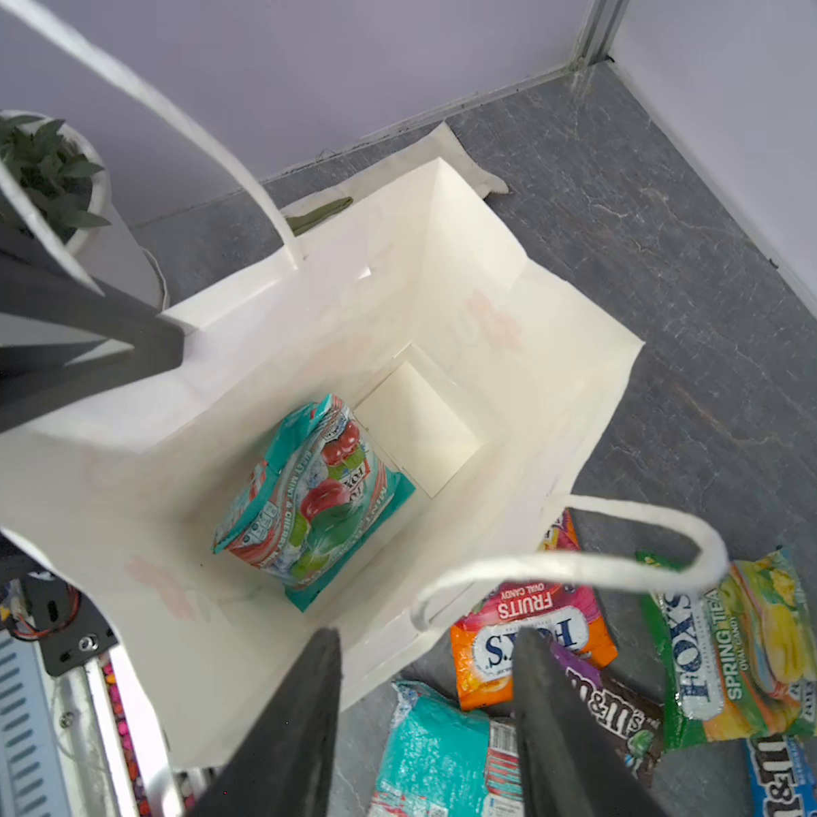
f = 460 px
forward reach from the jaw tips to the teal pack located at [320, 495] = 17.8 cm.
distance, fingertips to the teal-white pack located at [451, 753] = 29.6 cm.
the teal pack located at [320, 495] left or right of hand = Left.
